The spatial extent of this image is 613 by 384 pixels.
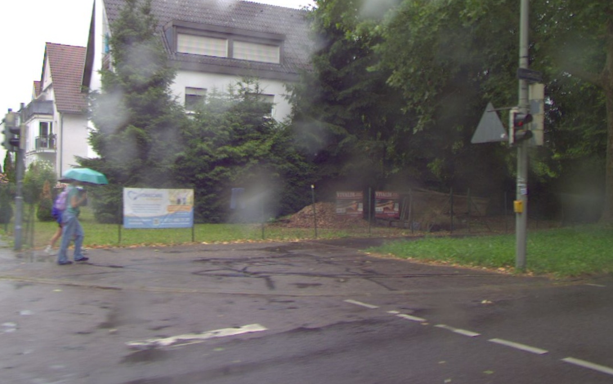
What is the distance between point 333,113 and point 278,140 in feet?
8.99

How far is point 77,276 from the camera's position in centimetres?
840

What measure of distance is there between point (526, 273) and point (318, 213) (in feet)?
42.2

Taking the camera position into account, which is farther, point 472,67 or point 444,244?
point 472,67

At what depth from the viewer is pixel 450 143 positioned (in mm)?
34127

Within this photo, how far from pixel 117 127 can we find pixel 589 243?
16490mm

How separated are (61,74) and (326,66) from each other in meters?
27.5

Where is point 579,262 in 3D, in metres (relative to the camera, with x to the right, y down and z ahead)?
(4.72, 1.18, 10.58)

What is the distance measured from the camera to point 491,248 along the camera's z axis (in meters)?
11.4

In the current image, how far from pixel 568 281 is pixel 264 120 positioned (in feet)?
55.7

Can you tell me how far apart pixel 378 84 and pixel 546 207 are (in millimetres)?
11832

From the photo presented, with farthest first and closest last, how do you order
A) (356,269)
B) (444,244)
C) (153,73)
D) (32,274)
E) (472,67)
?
(472,67)
(153,73)
(444,244)
(356,269)
(32,274)

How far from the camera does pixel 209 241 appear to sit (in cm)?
1411

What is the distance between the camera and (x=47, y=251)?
11.3 m

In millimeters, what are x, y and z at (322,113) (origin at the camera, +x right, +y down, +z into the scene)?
(665, -3434, 25382)

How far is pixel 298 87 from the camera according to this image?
25.5 m

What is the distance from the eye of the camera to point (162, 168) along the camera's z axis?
21.9 m

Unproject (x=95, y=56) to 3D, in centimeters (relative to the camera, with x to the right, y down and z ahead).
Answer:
(-1115, -691, 2803)

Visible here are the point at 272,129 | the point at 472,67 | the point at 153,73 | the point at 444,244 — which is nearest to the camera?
the point at 444,244

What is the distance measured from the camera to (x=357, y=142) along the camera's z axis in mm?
24723

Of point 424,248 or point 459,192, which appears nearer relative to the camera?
point 424,248

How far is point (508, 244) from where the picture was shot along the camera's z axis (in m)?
11.5

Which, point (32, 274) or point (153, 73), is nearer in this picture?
point (32, 274)
